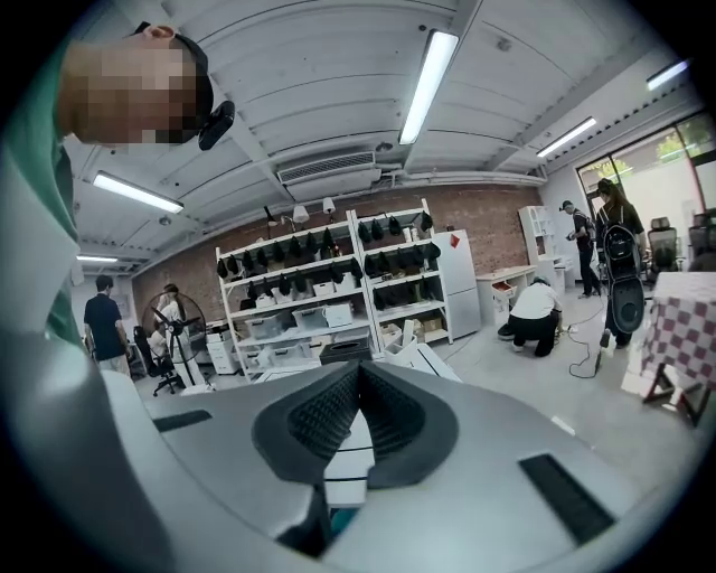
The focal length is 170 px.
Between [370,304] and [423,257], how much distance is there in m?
0.94

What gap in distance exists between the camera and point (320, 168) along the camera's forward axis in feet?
6.82

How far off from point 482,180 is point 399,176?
6.046 feet

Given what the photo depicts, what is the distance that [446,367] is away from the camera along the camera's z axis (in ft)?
1.86

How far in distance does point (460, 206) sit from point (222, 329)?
5223 mm

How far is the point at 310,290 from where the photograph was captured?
7.247 ft

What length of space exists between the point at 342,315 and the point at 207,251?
11.133 ft

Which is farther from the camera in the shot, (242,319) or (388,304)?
(242,319)

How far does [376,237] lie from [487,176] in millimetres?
2732

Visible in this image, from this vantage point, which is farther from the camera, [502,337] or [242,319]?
[242,319]

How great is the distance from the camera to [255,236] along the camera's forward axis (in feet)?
9.60

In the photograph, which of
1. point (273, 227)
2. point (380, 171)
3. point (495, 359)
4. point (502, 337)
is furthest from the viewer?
point (273, 227)

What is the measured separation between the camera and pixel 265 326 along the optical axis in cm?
216.5

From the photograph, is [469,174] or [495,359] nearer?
[495,359]

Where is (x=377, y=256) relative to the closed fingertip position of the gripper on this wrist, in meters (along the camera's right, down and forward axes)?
(0.245, -0.377, 2.075)

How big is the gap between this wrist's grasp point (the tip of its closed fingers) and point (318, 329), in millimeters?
2283

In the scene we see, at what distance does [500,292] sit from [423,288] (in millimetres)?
1453

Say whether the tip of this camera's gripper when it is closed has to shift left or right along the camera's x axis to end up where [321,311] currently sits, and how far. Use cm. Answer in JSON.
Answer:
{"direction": "left", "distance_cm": 49.8}

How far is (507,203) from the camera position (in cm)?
292.7

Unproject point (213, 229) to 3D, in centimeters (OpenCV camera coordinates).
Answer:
(-322.5, -113.9, 295.1)

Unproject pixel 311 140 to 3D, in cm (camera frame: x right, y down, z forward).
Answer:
(-62.8, -185.5, 179.2)

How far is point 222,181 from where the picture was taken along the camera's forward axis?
196.7 centimetres

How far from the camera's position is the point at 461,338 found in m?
2.31

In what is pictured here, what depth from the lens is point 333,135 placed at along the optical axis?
5.914 feet

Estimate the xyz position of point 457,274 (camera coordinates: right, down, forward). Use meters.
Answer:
(1.431, -0.100, 2.274)

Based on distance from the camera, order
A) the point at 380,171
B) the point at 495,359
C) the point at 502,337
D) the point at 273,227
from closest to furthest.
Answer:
the point at 495,359 → the point at 502,337 → the point at 380,171 → the point at 273,227

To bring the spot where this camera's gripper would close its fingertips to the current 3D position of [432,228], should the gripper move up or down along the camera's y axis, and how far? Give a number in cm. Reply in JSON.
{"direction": "up", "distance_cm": 78.9}
